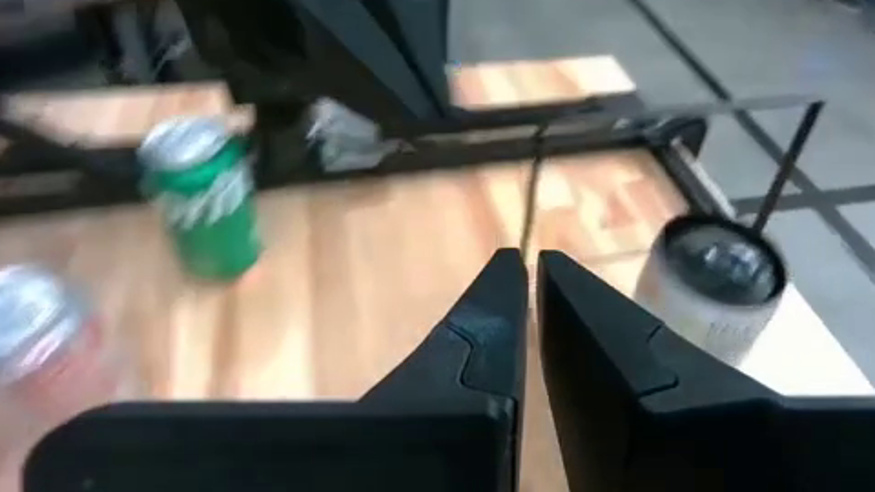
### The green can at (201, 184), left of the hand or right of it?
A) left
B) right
A

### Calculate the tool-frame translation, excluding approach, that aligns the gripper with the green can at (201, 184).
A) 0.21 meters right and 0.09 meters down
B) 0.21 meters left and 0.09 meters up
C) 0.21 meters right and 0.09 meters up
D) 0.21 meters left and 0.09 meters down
D

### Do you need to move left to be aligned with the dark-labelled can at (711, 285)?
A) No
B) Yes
A

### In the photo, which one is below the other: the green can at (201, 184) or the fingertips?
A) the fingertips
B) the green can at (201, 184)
A

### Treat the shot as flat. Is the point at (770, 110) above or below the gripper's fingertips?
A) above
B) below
A

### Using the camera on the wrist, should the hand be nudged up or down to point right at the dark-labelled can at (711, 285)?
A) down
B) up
A

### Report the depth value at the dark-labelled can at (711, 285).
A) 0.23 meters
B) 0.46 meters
A

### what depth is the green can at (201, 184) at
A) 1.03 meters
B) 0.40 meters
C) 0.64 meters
B

